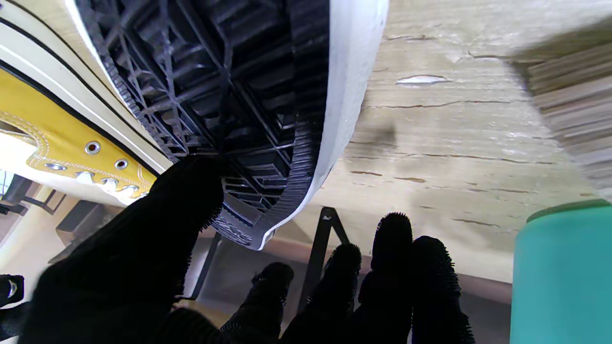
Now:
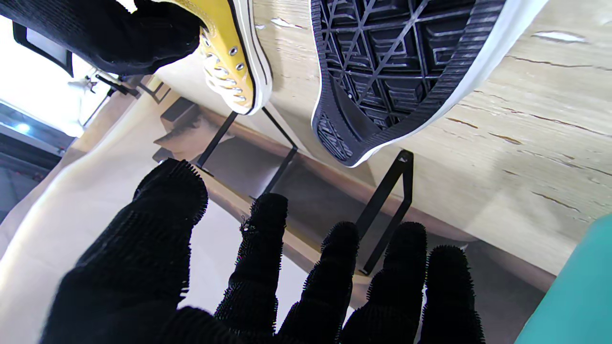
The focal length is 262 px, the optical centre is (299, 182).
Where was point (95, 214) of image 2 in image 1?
out of view
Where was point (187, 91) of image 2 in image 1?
[85, 194]
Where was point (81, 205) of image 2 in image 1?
out of view
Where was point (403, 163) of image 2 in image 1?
[327, 220]
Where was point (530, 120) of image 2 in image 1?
[425, 159]
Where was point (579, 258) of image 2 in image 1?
[521, 280]
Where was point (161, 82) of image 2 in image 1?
[53, 190]
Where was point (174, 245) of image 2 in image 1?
on the gripper
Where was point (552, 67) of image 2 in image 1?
[425, 109]
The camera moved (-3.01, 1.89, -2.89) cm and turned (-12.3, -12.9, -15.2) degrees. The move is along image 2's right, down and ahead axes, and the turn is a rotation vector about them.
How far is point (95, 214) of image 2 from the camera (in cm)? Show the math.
Same point in image 1: out of view, so can't triangulate
Depth ≈ 71.0 cm
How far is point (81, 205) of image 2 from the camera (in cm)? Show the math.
Same point in image 1: out of view, so can't triangulate
Depth ≈ 73.1 cm
